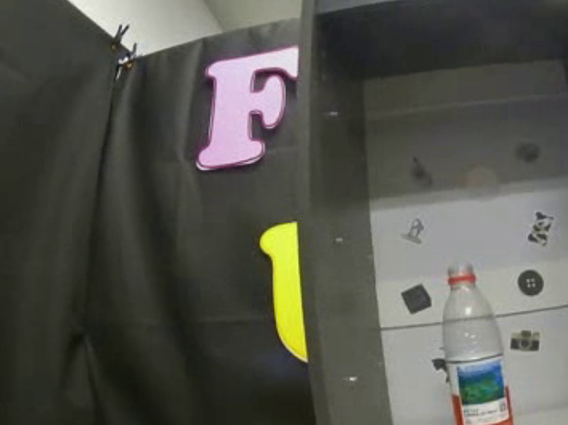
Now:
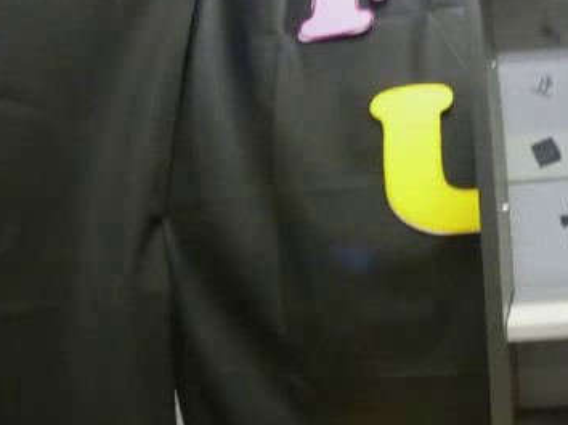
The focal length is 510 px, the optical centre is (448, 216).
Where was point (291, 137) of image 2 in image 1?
[191, 267]
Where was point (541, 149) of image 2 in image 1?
[411, 296]
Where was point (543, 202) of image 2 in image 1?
[414, 347]
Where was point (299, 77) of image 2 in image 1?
[197, 207]
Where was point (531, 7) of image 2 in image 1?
[404, 147]
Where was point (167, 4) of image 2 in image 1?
[84, 118]
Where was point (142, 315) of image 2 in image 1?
out of view
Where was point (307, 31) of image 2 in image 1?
[204, 159]
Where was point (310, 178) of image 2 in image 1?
[209, 310]
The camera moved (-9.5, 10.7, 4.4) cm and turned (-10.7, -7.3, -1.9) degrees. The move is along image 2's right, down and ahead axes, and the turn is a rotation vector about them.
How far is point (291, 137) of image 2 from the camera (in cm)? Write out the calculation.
Same point in image 1: (191, 267)
Lens distortion: too large to triangulate
Estimated depth ≈ 104.6 cm
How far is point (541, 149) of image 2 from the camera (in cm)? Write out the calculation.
Same point in image 1: (411, 296)
Lens distortion: too large to triangulate
Estimated depth ≈ 78.6 cm
